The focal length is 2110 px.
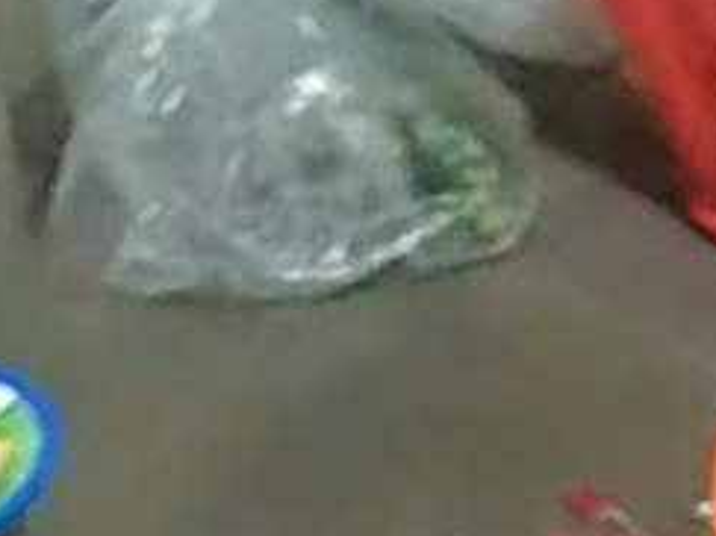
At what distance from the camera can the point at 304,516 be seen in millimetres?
516

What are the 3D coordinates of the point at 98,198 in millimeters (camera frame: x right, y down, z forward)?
(-67, -18, 558)

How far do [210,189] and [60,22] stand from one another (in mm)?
63

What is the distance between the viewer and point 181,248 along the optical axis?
55.4 centimetres

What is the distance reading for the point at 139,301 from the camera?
1.801 ft

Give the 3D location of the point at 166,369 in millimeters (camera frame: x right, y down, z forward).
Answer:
(-48, 26, 535)

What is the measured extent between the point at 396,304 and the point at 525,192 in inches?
1.99

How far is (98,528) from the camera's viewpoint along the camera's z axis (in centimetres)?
49.5

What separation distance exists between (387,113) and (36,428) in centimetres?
18.4

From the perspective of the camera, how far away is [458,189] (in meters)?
0.57

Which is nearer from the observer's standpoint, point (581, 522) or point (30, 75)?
point (581, 522)

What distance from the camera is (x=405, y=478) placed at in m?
0.54

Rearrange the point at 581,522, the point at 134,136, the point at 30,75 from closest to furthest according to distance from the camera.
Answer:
the point at 581,522
the point at 134,136
the point at 30,75

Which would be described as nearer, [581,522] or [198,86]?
[581,522]

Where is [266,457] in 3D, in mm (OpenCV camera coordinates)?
(-22, 46, 515)

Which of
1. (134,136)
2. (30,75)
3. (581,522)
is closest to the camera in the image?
(581,522)

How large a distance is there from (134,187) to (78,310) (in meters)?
0.04

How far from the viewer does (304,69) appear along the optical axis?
0.58m

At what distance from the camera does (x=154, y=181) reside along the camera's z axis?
0.56m

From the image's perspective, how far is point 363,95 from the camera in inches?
22.63

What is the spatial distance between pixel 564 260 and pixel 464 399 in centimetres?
5.2

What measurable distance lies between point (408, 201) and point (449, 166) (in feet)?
0.07
